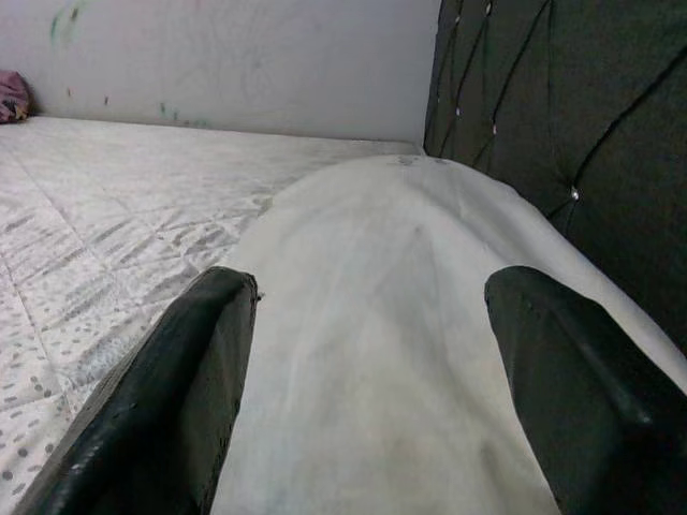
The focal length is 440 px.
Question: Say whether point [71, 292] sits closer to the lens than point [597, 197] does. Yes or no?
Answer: no

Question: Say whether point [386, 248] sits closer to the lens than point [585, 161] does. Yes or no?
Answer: yes

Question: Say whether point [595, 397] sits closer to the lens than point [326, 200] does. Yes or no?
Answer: yes

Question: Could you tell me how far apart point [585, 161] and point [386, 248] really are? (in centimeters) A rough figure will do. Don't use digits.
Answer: twenty-three centimetres

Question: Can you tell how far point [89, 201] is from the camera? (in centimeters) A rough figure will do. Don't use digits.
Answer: seventy-eight centimetres

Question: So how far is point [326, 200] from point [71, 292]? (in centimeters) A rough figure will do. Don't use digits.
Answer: thirty-five centimetres

